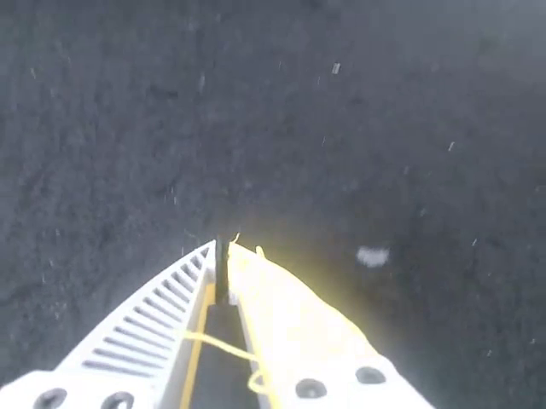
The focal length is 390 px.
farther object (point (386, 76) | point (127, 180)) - point (386, 76)
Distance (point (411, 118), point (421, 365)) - 12.2 centimeters
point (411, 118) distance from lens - 20.8 centimeters
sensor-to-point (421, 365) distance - 15.5 centimeters
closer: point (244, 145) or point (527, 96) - point (244, 145)
